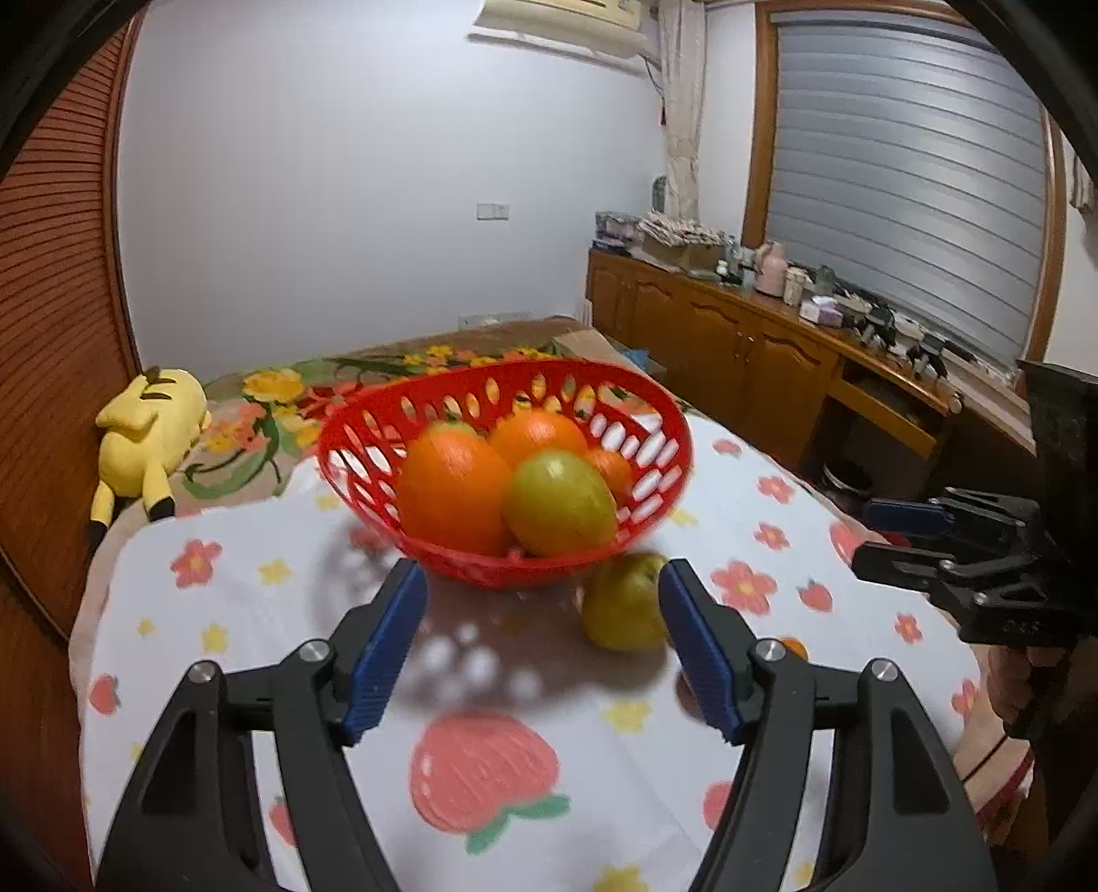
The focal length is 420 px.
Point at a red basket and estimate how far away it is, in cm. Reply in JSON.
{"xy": [364, 438], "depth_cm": 28.7}
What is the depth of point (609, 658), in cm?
23.9
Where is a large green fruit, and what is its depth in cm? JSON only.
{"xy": [558, 503], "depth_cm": 20.9}
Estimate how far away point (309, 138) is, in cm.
124.8
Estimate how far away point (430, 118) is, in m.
1.447
